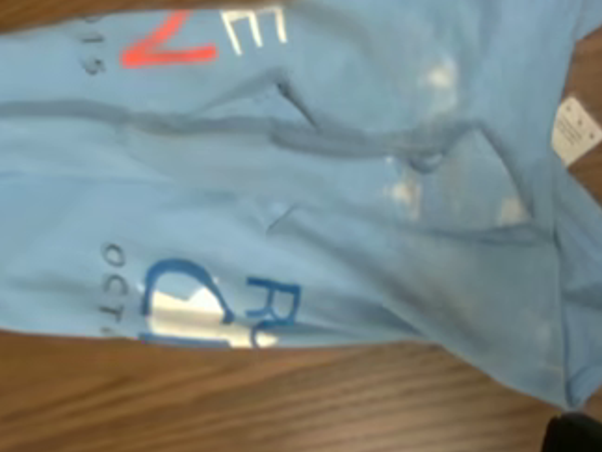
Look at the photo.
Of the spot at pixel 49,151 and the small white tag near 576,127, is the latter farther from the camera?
Nope.
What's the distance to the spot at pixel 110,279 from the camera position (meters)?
The spot at pixel 110,279 sits about 0.361 m away.
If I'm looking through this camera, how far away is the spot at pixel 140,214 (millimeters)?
Looks like 353 mm.
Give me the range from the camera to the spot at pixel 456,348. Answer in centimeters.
31.4 cm, roughly.
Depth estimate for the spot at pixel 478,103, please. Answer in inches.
Depth: 12.2 in.
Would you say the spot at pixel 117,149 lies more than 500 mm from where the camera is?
Nope.
